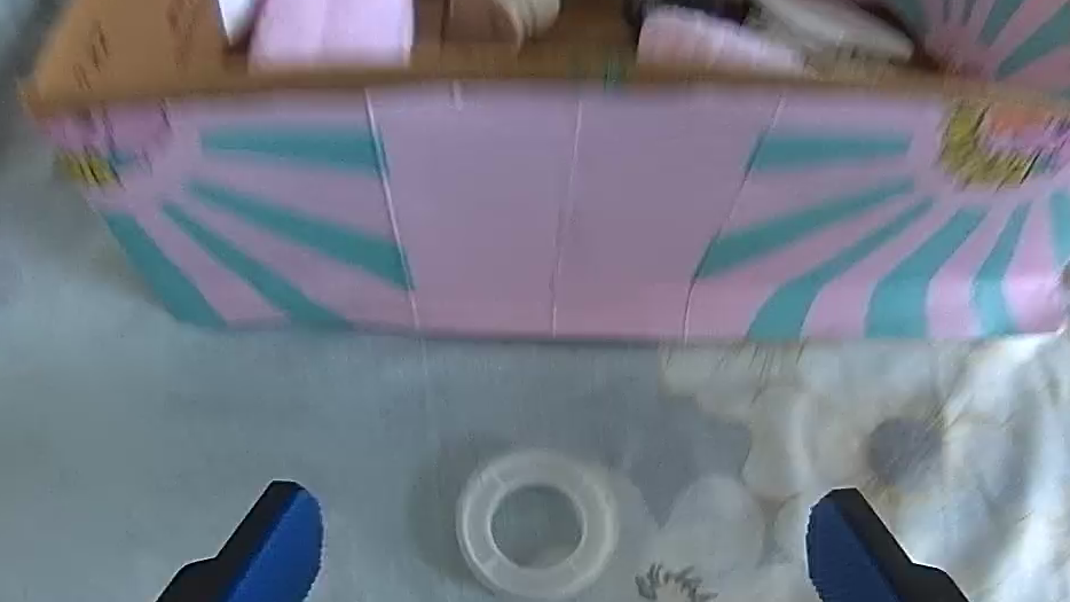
Let's figure out how wide the tape roll at 588,492 is.
A) 2.1 centimetres
B) 4.5 centimetres
B)
distance camera the cardboard box
A) 25.6 centimetres
B) 16.0 centimetres
C) 65.9 centimetres
D) 41.1 centimetres
B)
please estimate depth for the tape roll at 588,492
A) 56.0 centimetres
B) 27.7 centimetres
C) 39.4 centimetres
D) 19.5 centimetres
D)
